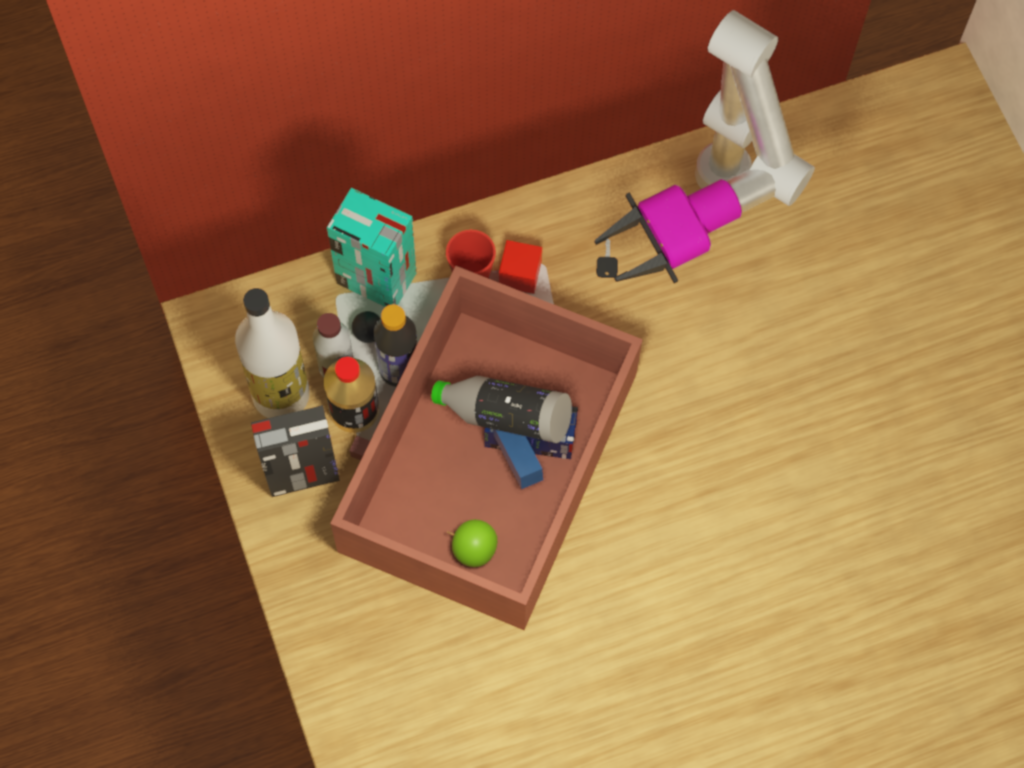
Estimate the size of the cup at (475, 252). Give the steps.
True size ≈ 6.6 cm
Endpoints: (446, 248), (494, 256)
Apparent size = √((494 - 446)² + (256 - 248)²) = 49 px
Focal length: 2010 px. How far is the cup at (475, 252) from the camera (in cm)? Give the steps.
Depth = focal length · true size / apparent size = 2010 · 6.6 / 49 = 270.7 cm
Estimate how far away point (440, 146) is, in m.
3.13
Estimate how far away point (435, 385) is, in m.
2.54
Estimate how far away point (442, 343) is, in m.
2.65
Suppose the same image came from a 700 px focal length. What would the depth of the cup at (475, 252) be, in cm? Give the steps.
Depth = focal length · true size / apparent size = 700 · 6.6 / 49 = 94.3 cm
